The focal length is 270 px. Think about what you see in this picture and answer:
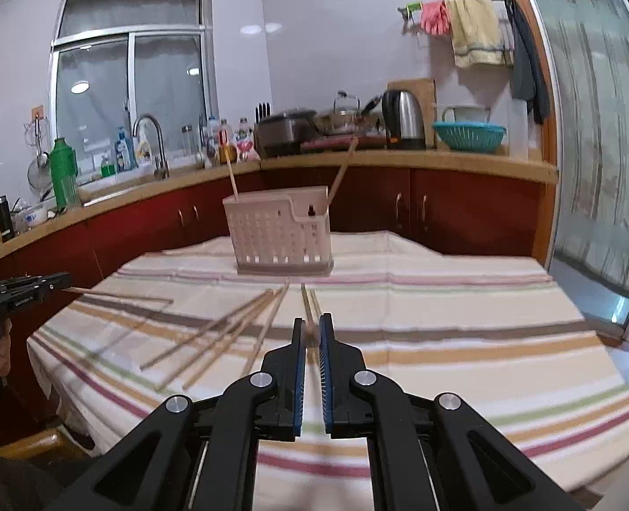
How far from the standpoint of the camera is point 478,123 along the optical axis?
2.343 ft

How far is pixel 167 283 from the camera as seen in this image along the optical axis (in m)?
0.503

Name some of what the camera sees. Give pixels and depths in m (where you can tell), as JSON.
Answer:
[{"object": "window", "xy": [131, 93]}, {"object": "striped cloth", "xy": [442, 311], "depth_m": 0.339}]

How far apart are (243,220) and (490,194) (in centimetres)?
58.1

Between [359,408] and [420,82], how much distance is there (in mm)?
1354

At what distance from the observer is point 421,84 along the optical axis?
1.009 meters

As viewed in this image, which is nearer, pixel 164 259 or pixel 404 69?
pixel 164 259

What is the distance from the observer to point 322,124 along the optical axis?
3.554 ft

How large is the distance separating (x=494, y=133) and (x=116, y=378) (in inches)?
45.35

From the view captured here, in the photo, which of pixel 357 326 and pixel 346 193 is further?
pixel 346 193

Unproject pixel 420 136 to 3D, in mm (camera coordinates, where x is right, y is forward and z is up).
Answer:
(370, 833, 413)

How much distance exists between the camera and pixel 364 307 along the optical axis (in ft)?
1.219

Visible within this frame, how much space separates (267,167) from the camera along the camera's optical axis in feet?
3.697

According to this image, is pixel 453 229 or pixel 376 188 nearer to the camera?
pixel 453 229

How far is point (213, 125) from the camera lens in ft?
4.501

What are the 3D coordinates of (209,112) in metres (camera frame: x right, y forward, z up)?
(-0.702, 1.549, 0.967)

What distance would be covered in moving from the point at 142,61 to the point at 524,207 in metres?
2.084

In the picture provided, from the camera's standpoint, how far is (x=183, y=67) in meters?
1.381
